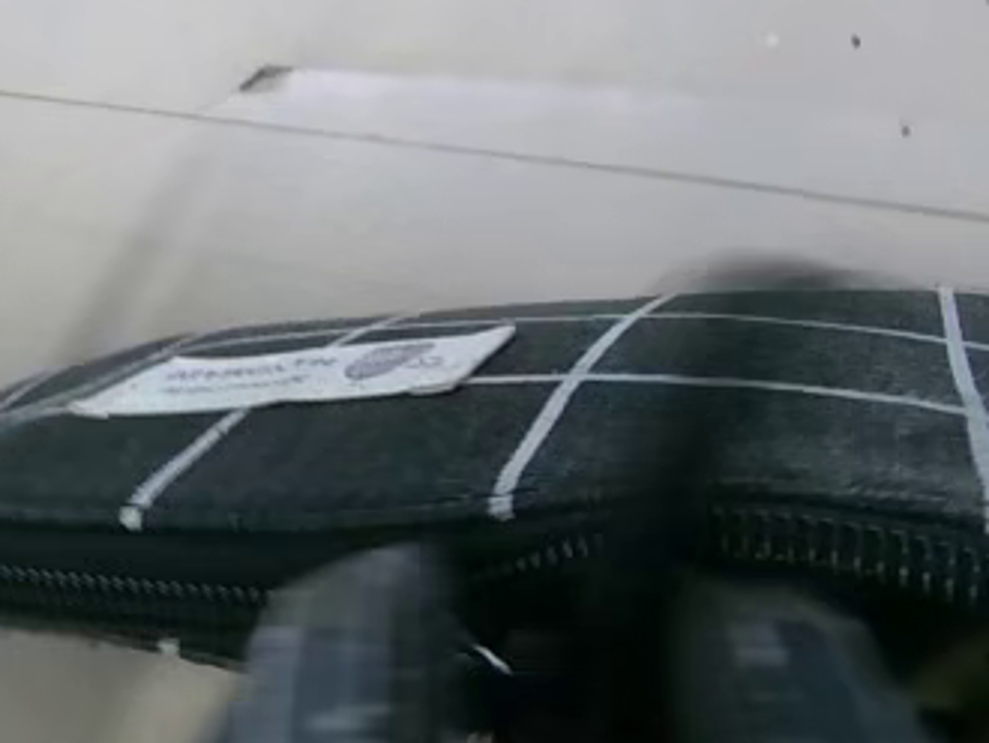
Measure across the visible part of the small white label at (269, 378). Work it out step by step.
Actual size ~ 5.1 cm
Opposite edges: (84, 396), (487, 358)
Apparent size = sqrt((487 - 84)**2 + (396 - 358)**2) = 405 px
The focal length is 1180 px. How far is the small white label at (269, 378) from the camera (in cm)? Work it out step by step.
Depth = focal length * actual size / apparent size = 1180 * 5.1 / 405 = 14.9 cm
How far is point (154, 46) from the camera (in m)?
0.31
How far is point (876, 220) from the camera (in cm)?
20.5
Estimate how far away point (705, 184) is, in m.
0.22
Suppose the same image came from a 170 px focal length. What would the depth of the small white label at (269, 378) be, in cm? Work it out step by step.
Depth = focal length * actual size / apparent size = 170 * 5.1 / 405 = 2.1 cm
